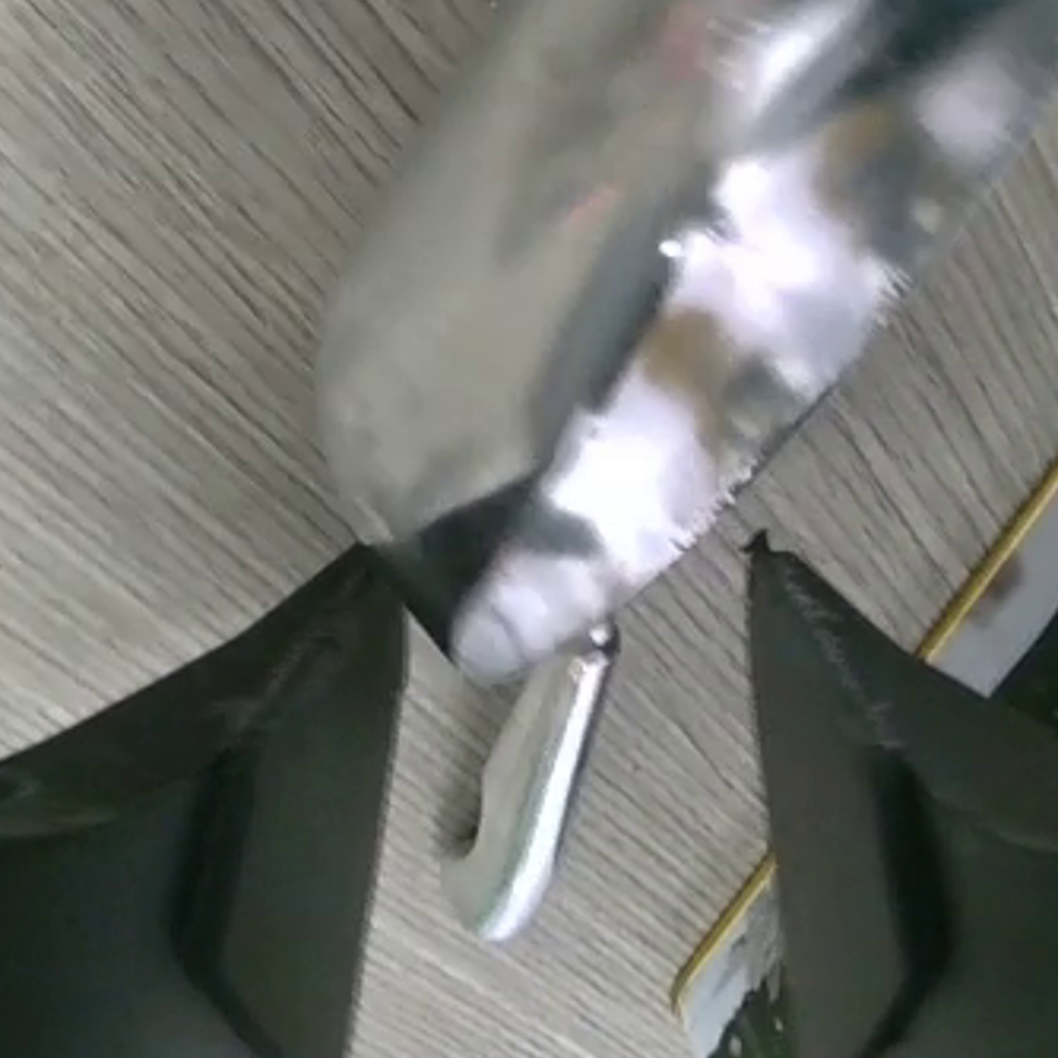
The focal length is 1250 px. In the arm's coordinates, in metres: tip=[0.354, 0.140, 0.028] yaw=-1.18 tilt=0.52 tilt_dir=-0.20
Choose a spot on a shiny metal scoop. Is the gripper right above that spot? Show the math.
Shiny metal scoop: pixel (799, 20)
Spot straight below the gripper: (550, 539)
Gap right in the image: about 0.003 m
Gap up in the image: about 0.070 m
Image right, in the arm's axes = (cos(yaw), sin(yaw)) = (cos(-1.18), sin(-1.18)) = (0.381, -0.925)
Image up, in the arm's axes = (-sin(yaw), cos(yaw)) = (0.925, 0.381)
Move = gap right * image right + gap up * image up = 0.003 * (0.381, -0.925) + 0.070 * (0.925, 0.381) = (0.066, 0.024) m
Target = tip + move = (0.354, 0.140) + (0.066, 0.024) = (0.420, 0.164) m
Distance to move = sqrt(0.066^2 + 0.024^2) = 0.070 m
Lined up (within 0.02 m)? 0.070 >= 0.02, so no
